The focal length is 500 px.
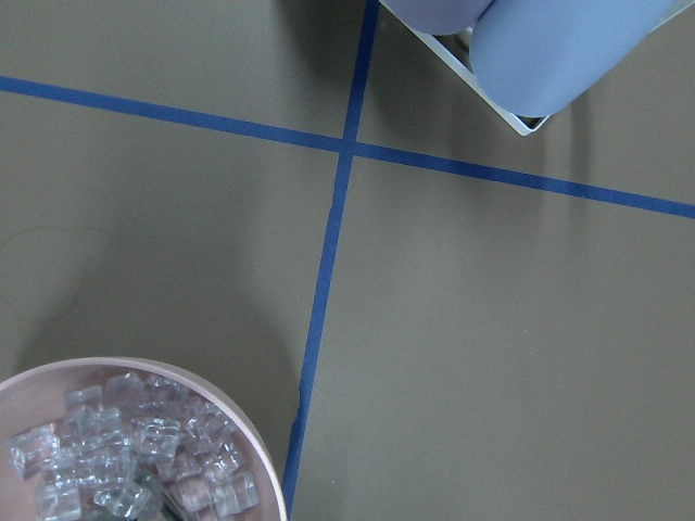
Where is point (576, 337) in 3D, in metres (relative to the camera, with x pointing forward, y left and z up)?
(0.382, -0.173, -0.059)

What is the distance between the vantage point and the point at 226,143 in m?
0.361

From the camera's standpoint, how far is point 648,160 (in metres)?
0.383

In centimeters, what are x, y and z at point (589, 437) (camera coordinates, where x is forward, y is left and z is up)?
(38.4, -18.4, -13.7)

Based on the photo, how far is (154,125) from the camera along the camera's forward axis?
357 mm

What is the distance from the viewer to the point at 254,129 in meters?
0.362

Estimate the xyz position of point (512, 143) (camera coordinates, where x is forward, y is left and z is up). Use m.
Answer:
(0.375, -0.122, 0.086)

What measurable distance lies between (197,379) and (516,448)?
244mm

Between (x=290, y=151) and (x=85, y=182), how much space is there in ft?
0.479

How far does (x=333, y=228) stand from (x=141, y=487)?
8.35 inches

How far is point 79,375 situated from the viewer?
0.318 metres

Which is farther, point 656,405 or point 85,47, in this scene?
point 656,405

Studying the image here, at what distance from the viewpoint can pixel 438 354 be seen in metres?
0.375

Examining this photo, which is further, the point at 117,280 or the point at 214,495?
the point at 117,280

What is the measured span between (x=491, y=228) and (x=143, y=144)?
0.851 ft

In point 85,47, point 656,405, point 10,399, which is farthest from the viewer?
point 656,405

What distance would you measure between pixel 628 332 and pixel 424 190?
0.192 metres

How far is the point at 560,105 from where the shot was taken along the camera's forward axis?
0.301 metres

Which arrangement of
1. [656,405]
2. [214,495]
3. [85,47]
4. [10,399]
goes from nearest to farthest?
[10,399] < [214,495] < [85,47] < [656,405]

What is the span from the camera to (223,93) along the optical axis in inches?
14.16

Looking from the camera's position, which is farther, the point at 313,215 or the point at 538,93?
the point at 313,215

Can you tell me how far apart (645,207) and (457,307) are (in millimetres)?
164

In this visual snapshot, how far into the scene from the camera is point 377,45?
367 millimetres
